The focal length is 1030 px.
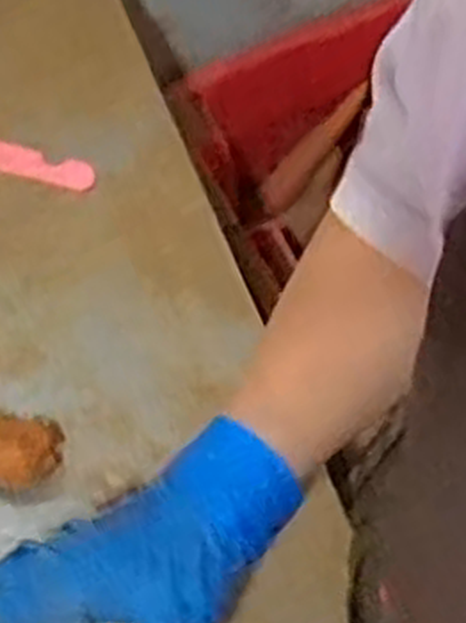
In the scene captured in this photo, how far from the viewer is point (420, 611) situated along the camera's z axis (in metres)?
0.275

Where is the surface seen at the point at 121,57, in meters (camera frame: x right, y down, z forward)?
(-0.074, -0.166, 0.708)

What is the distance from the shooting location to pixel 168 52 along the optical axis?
0.913m

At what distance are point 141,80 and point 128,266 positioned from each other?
0.453ft

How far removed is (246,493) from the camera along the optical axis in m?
0.419

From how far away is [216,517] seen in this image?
1.355 ft

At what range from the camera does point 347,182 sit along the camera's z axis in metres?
0.445

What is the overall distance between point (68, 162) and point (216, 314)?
0.488 ft

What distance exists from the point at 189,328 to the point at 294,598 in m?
0.176

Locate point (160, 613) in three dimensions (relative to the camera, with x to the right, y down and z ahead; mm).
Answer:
(-28, 119, 397)

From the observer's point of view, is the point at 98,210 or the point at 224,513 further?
the point at 98,210

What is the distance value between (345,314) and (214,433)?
0.074 metres

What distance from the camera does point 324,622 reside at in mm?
490

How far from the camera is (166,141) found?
0.669 m

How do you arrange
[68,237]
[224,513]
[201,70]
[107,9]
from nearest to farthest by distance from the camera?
[224,513] < [68,237] < [107,9] < [201,70]

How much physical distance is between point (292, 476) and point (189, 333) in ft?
0.603

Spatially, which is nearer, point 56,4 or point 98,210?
point 98,210

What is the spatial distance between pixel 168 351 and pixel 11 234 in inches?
5.18

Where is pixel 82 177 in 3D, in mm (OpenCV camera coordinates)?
(-95, -83, 661)

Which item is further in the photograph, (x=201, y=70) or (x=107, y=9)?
(x=201, y=70)

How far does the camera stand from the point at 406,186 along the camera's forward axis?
417 millimetres

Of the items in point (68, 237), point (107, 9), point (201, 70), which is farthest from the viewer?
point (201, 70)

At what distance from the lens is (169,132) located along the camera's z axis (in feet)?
2.209
